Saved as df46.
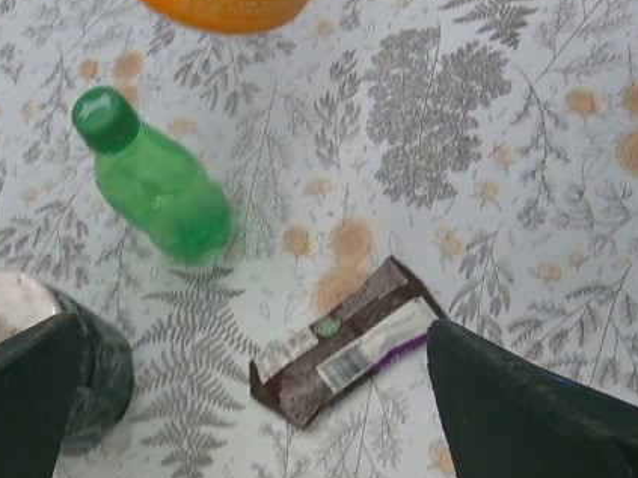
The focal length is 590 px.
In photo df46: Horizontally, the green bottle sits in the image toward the left.
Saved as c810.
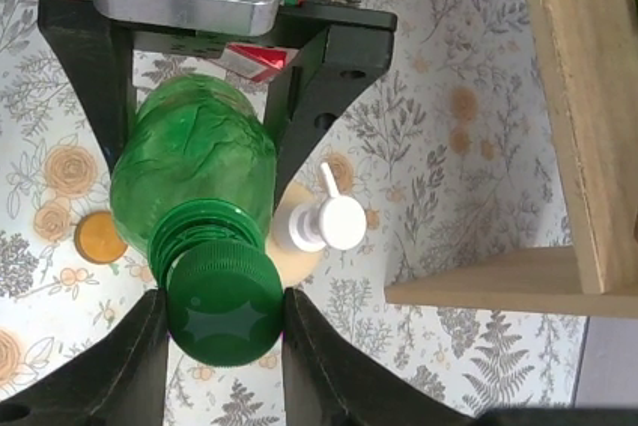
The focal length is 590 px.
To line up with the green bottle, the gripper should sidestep left.
